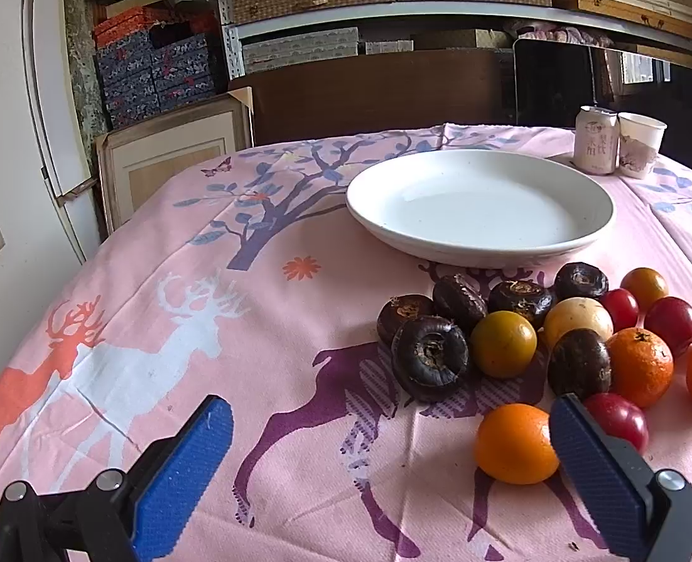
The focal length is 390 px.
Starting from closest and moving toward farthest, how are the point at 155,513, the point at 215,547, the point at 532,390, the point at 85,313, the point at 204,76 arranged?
the point at 155,513 → the point at 215,547 → the point at 532,390 → the point at 85,313 → the point at 204,76

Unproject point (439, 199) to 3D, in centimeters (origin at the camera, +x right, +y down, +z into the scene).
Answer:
(9.7, -8.6, 39.0)

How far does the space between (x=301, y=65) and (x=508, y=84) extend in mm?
683

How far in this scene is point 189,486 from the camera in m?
0.083

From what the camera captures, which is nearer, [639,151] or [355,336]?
[355,336]

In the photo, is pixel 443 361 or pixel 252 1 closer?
pixel 443 361

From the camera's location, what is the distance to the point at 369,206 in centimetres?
37.1

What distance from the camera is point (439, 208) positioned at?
37.5cm

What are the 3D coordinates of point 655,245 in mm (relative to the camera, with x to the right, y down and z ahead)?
(292, -37, 281)

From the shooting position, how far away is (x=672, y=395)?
0.156m

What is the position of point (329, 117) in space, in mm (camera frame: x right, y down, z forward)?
(-64, -536, 1190)

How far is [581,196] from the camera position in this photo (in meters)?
0.338

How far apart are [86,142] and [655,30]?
2202mm

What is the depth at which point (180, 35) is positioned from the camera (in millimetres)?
1205

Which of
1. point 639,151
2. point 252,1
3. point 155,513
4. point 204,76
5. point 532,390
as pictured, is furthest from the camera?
point 204,76

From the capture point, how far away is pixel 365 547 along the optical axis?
0.441 feet

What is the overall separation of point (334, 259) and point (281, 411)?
0.505ft

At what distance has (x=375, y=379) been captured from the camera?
0.711ft

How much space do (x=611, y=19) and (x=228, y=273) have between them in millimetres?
1481

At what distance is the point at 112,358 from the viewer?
25.2cm

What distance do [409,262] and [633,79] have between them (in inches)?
50.31

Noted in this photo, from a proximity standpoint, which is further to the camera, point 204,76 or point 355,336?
point 204,76
